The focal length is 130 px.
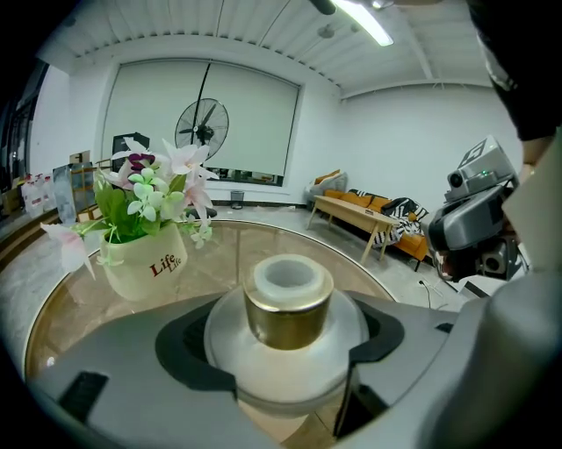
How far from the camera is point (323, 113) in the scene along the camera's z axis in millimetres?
2290

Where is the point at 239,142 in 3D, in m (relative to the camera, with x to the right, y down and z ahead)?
(-0.784, -1.478, 2.051)

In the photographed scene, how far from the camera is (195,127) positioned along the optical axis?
1137 mm

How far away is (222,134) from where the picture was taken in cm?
124.2

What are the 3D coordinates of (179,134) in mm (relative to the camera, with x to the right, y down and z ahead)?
(-1312, -1157, 1219)

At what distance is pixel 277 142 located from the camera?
2.346 metres

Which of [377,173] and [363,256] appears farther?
[377,173]

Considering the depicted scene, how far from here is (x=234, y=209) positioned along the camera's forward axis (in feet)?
7.024

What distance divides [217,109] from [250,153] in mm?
1123

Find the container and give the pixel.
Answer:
[289, 303]

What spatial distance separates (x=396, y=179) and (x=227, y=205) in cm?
291.2

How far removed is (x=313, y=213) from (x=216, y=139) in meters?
1.532

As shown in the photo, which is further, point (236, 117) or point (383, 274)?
point (236, 117)

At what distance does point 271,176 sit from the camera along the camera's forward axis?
9.003 ft

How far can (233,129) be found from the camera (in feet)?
6.264

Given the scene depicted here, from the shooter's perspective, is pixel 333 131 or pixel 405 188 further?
pixel 333 131

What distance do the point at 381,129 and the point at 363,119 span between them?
50.8 centimetres

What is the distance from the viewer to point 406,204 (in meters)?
1.388
